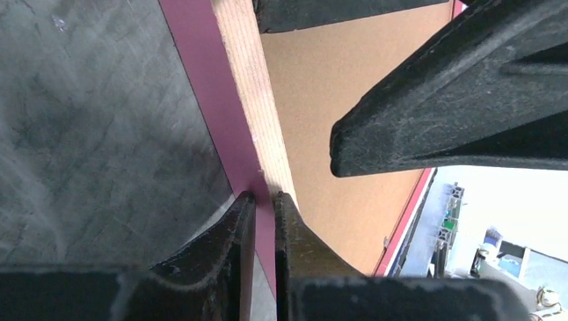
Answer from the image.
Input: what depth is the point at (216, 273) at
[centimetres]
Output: 7.2 cm
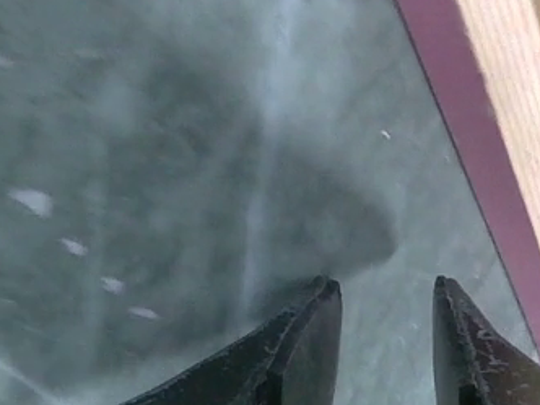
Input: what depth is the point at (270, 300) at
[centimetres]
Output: 14.6 cm
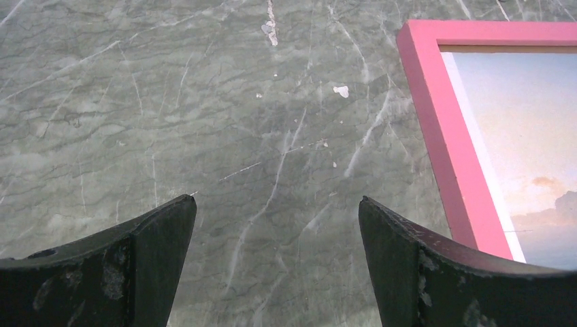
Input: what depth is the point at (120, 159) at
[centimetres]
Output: 18.8 cm
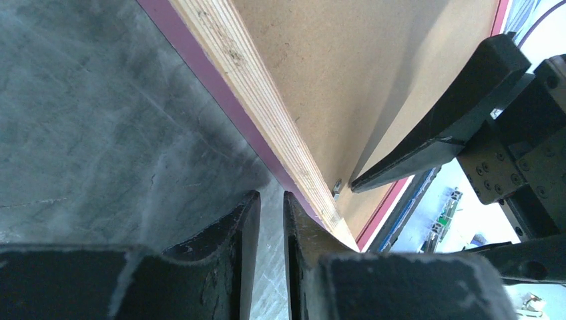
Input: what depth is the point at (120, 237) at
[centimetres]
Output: 10.4 cm
